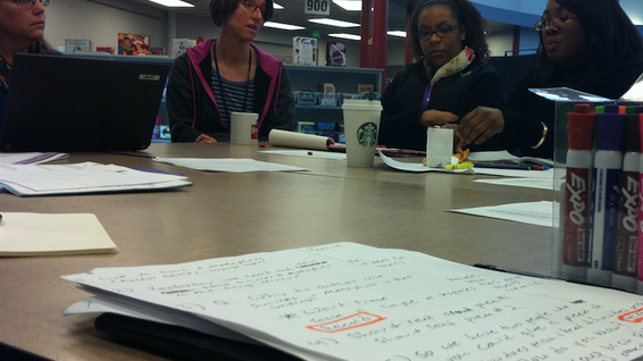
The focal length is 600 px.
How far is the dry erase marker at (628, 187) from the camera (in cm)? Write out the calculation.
Edges: (637, 107), (623, 290)
Actual span parallel to the image plane ≈ 13.1 cm
Apparent span = √((637 − 623)² + (290 − 107)²) = 184 px
Depth = focal length × actual span ÷ apparent span = 600 × 13.1 ÷ 184 = 42.7 cm
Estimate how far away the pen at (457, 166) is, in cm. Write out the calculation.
Edges: (444, 168), (473, 165)
Actual span parallel to the image plane ≈ 7.2 cm
Apparent span = √((473 − 444)² + (168 − 165)²) = 29 px
Depth = focal length × actual span ÷ apparent span = 600 × 7.2 ÷ 29 = 149.0 cm
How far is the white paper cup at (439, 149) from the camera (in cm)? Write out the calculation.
Edges: (440, 126), (438, 168)
Actual span parallel to the image plane ≈ 10.2 cm
Apparent span = √((440 − 438)² + (168 − 126)²) = 42 px
Depth = focal length × actual span ÷ apparent span = 600 × 10.2 ÷ 42 = 145.7 cm
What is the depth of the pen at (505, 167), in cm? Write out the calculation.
Edges: (473, 164), (530, 167)
Actual span parallel to the image plane ≈ 15.4 cm
Apparent span = √((530 − 473)² + (167 − 164)²) = 57 px
Depth = focal length × actual span ÷ apparent span = 600 × 15.4 ÷ 57 = 162.1 cm
